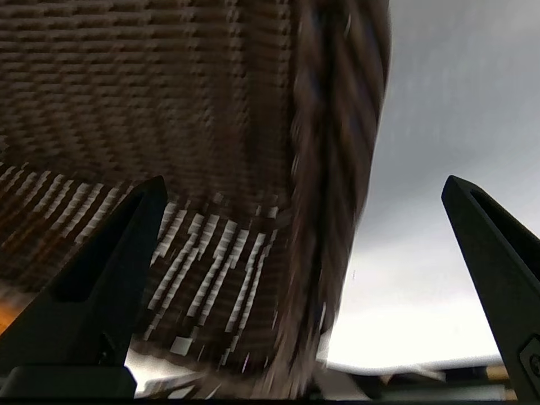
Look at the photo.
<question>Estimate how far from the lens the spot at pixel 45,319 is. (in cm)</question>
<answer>Approximately 7.1 cm.</answer>
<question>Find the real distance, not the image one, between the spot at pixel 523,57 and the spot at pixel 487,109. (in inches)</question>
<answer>Approximately 1.2 in.</answer>
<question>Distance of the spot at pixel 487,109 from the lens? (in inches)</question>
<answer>Approximately 8.3 in.</answer>
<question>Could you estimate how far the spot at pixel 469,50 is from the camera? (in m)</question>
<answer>Approximately 0.197 m.</answer>
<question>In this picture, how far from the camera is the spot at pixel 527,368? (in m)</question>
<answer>Approximately 0.082 m.</answer>
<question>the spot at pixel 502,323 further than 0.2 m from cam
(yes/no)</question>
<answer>No.</answer>
